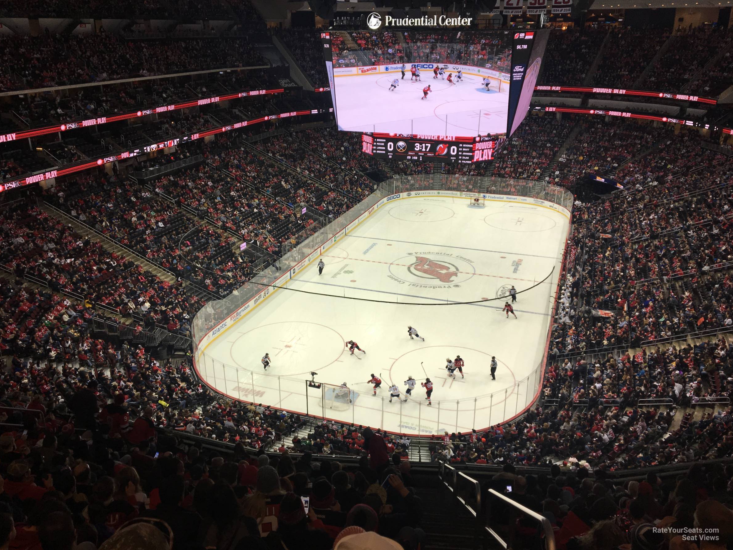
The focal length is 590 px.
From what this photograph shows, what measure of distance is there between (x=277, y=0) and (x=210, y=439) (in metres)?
46.1

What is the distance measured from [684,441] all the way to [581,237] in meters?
21.3

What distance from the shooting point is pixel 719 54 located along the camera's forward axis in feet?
139

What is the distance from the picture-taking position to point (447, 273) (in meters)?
32.1

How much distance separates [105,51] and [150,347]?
21557mm

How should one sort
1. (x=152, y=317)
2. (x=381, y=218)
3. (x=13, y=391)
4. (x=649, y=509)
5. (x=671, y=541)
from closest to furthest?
(x=671, y=541), (x=649, y=509), (x=13, y=391), (x=152, y=317), (x=381, y=218)

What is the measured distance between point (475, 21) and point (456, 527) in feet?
97.4

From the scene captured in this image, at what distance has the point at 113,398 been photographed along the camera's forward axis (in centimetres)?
1664

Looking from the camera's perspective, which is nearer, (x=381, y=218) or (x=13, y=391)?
(x=13, y=391)

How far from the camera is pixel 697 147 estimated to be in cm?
4076

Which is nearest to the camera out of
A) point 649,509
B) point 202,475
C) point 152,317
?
point 649,509

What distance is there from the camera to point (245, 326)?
2645cm

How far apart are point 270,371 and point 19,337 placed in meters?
8.60

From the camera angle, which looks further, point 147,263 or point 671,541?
point 147,263

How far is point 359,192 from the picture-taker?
1732 inches

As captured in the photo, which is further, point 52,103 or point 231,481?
point 52,103

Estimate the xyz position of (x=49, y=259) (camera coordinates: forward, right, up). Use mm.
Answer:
(24701, -13316, 671)

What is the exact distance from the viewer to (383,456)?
7591 millimetres

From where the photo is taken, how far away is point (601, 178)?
43288 millimetres

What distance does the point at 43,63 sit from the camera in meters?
30.5

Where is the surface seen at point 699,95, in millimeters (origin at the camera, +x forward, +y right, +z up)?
(40377, 22884, 12335)

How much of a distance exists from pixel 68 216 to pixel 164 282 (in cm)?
674

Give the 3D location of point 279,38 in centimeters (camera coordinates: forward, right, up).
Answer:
(5085, -756, 2044)
